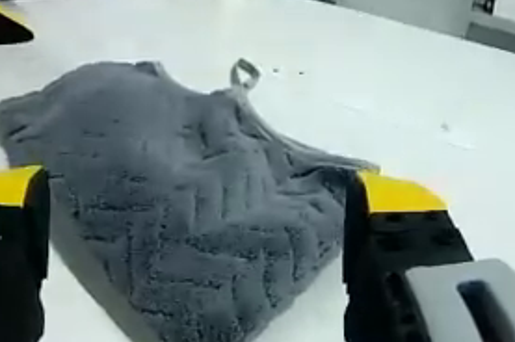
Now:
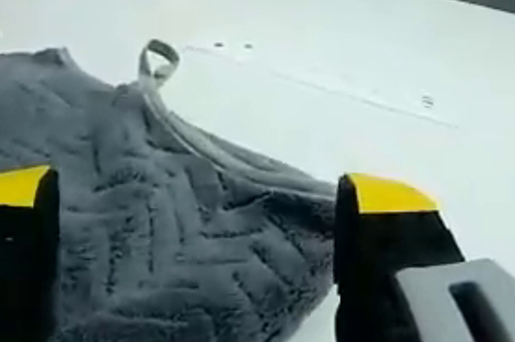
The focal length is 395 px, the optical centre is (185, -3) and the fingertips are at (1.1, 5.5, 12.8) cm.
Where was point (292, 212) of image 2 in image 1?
[339, 180]
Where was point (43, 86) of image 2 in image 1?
[152, 89]
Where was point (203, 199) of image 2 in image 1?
[276, 170]
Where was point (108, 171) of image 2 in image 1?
[215, 145]
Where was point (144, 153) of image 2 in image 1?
[239, 136]
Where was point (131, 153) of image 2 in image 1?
[232, 134]
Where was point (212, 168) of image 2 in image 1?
[283, 150]
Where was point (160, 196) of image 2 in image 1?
[251, 163]
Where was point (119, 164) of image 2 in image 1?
[224, 141]
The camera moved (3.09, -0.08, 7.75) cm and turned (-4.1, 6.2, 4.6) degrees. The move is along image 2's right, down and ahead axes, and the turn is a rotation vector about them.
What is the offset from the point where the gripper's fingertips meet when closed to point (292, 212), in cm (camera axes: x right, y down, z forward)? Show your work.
In image 1: (339, 180)
Lens distortion: large, but it has little effect on this depth
Without the rotation = (339, 180) rotated by (4.1, -6.2, -4.6) degrees = (300, 131)
Shift in y = 131 - 212 = -81 px
Pixels from centre = 131 - (-3) = 134 px
Depth = (focal length * move down - pixels from centre * move ahead) / shift = (395 * (-0.08) - 134 * 7.75) / (-81) = (-31.6 - 1038.5) / (-81) = -1070.1 / (-81) = 13.2 cm
Right of the camera ≈ 4.1 cm
Down from the camera ≈ 8.3 cm
Offset = (right, down, depth) - fingertips = (4.1, 8.3, 13.2) - (1.1, 5.5, 12.8) = (3.0, 2.8, 0.4) cm
Between the fingers? no
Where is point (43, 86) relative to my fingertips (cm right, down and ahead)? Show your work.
In image 1: (152, 89)
Lens distortion: too large to triangulate
Depth by eye ≈ 22.0 cm
Right of the camera ≈ -8.4 cm
Down from the camera ≈ 5.3 cm
Offset = (right, down, depth) - fingertips = (-8.4, 5.3, 22.0) - (1.1, 5.5, 12.8) = (-9.5, -0.2, 9.2) cm
Between the fingers? no
